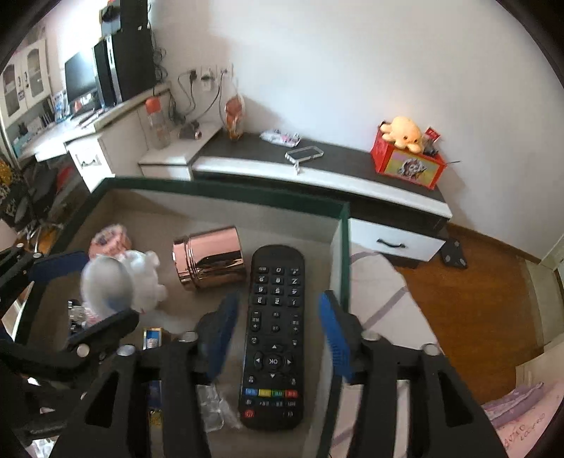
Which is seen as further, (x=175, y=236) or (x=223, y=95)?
(x=223, y=95)

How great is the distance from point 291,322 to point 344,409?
0.083m

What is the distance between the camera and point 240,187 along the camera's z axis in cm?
18.0

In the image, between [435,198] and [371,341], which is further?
[435,198]

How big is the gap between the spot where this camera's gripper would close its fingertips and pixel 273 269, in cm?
4.6

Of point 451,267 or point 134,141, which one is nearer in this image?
point 134,141

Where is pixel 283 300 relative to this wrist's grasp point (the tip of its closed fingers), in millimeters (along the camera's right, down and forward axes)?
(4, 7, 29)

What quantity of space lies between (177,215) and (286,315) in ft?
0.515

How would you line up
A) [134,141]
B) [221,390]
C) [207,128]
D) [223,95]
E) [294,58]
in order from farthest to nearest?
[207,128] → [223,95] → [134,141] → [294,58] → [221,390]

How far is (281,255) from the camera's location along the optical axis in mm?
181

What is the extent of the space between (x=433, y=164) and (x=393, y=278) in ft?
2.837

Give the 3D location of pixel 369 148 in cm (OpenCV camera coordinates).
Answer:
(46.7, -47.1, 95.5)

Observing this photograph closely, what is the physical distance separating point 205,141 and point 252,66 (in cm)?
41.7

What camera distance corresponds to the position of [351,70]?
2.222 feet

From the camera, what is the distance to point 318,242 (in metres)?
0.205

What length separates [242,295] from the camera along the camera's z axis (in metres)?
0.172

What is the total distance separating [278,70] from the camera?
0.742 meters

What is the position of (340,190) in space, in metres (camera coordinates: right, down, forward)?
(0.237, -0.191, 0.782)

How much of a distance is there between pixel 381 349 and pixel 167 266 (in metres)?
0.186

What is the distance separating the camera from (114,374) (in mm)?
50

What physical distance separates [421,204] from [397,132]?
312 mm

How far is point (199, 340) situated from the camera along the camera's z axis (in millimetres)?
76

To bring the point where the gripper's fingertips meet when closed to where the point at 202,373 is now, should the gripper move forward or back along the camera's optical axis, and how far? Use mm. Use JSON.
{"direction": "back", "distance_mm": 67}

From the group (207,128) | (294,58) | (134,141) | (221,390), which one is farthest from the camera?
(207,128)

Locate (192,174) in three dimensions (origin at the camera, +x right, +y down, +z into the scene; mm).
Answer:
(-357, -284, 838)

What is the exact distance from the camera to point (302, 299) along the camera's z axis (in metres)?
0.160

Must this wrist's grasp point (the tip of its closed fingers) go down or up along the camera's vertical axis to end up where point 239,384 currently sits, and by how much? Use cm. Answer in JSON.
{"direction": "down", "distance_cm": 6.5}
